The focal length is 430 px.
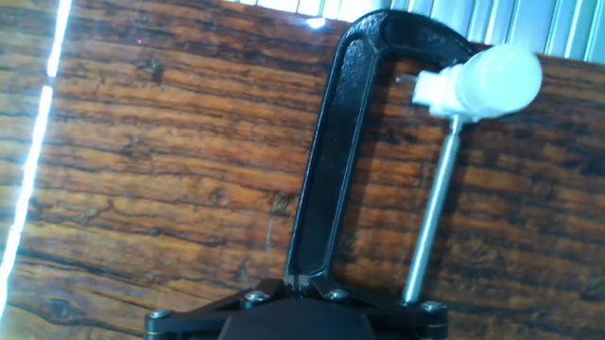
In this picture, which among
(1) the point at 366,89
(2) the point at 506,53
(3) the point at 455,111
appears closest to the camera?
(2) the point at 506,53

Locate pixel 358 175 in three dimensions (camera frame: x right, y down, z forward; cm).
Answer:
(5.2, 0.9, 41.2)

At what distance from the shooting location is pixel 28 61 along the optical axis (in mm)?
403

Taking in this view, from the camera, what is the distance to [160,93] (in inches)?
16.00

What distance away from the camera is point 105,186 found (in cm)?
40.8

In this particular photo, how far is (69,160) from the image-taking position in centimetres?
40.7

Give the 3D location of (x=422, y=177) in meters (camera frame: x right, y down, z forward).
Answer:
(0.113, 0.011, 0.413)

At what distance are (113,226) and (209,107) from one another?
146 mm

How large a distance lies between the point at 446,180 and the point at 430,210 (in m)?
0.031

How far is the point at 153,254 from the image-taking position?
1.349 feet

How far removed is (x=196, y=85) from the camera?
0.407 metres

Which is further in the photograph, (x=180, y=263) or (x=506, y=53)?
(x=180, y=263)

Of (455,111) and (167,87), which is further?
(167,87)

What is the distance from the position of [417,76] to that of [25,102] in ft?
1.221

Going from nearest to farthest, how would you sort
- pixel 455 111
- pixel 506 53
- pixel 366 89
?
pixel 506 53, pixel 455 111, pixel 366 89

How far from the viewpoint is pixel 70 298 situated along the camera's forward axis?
1.348ft

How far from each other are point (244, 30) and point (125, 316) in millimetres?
297

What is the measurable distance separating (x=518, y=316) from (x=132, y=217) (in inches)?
15.17

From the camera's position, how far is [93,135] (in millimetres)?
406

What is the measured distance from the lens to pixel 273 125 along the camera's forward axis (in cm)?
40.9

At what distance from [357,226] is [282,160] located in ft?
0.319

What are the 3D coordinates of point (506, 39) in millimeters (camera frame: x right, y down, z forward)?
(193, -122, 412)

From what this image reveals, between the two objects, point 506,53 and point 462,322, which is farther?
point 462,322
